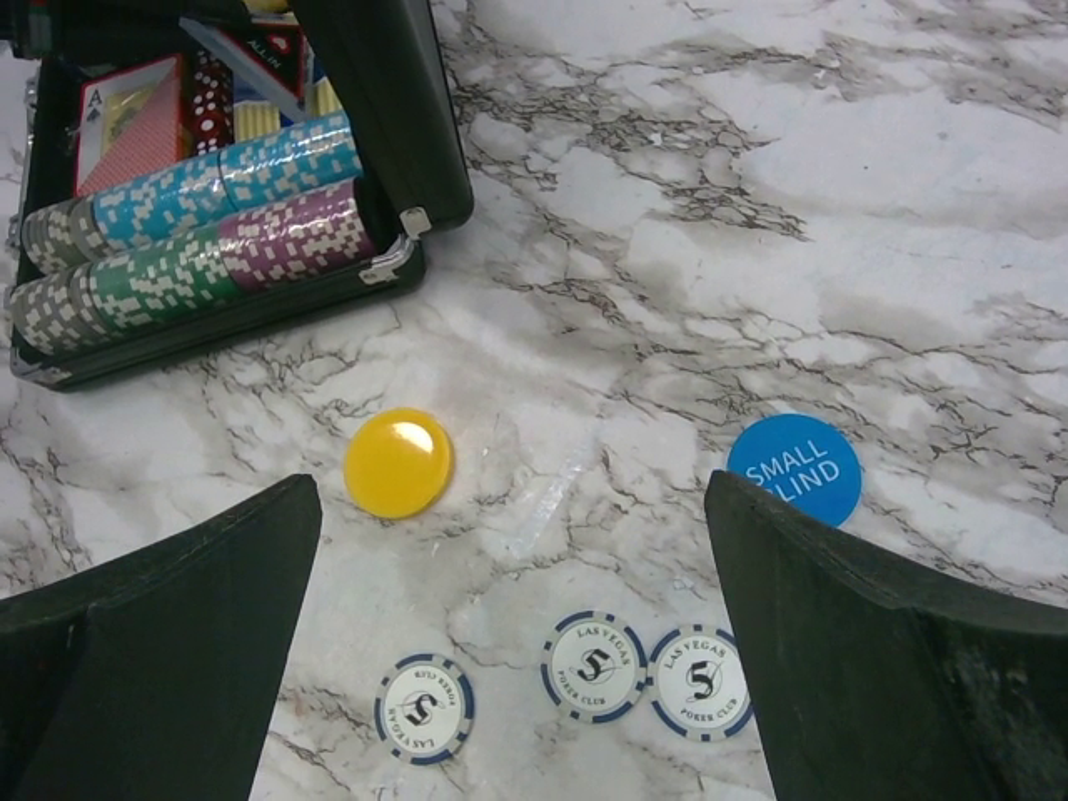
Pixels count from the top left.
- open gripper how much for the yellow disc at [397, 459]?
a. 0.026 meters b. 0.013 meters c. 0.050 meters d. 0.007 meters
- c. 0.050 meters
